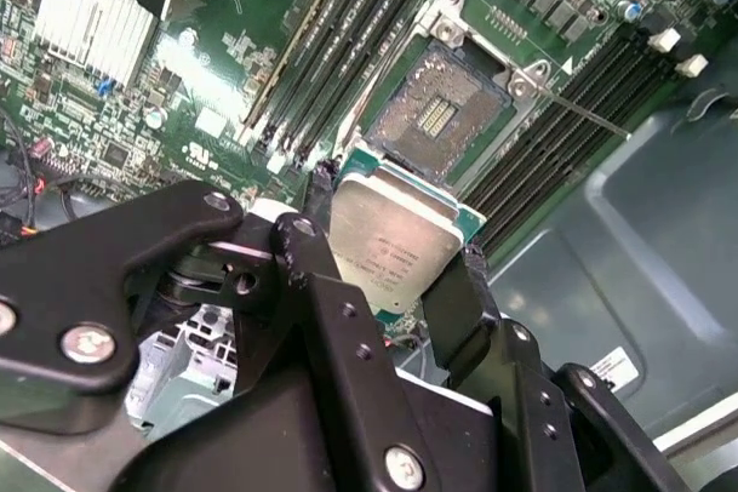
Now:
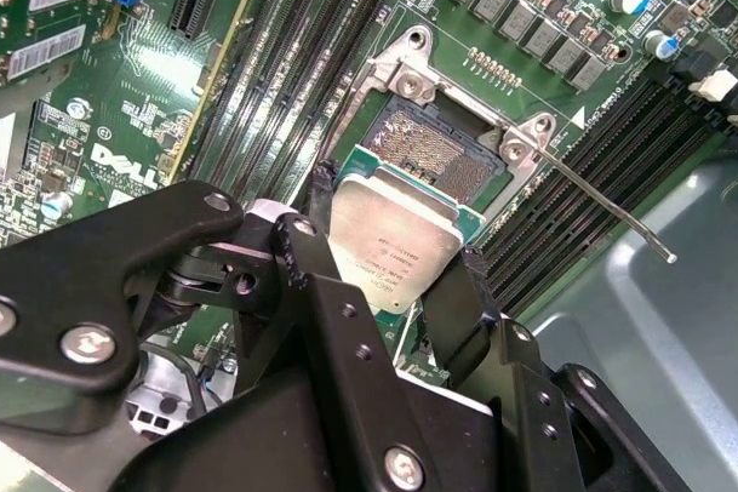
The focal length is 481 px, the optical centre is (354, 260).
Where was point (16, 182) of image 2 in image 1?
[125, 97]
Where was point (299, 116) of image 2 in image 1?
[360, 53]
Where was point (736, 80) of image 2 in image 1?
[679, 36]
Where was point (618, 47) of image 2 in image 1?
[598, 12]
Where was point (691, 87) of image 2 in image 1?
[648, 41]
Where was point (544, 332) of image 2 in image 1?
[534, 245]
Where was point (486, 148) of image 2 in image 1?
[498, 86]
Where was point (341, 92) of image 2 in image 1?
[393, 36]
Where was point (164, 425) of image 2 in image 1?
[208, 332]
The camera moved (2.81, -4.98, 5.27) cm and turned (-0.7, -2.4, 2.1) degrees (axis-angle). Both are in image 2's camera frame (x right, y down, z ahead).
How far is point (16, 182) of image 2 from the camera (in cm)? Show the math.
In image 1: (125, 97)
Lens distortion: small
Without the rotation = (125, 97) rotated by (0.7, 2.4, -2.1) degrees = (143, 102)
Parallax in x = 143 − 16 = 127 px
Pixels from centre = 143 − 354 = -211 px
Depth = (focal length × move right − pixels from centre × move ahead) ÷ parallax = (481 × 2.81 − (-211) × 5.27) ÷ 127 = (1351.61 − (-1111.97)) ÷ 127 = 2463.58 ÷ 127 = 19.4 cm
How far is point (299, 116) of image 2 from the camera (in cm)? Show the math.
In image 1: (360, 53)
Lens distortion: small
Without the rotation = (360, 53) rotated by (0.7, 2.4, -2.1) degrees = (373, 45)
Parallax in x = 373 − 299 = 74 px
Pixels from centre = 373 − 354 = 19 px
Depth = (focal length × move right − pixels from centre × move ahead) ÷ parallax = (481 × 2.81 − 19 × 5.27) ÷ 74 = (1351.61 − 100.13) ÷ 74 = 1251.48 ÷ 74 = 16.9 cm
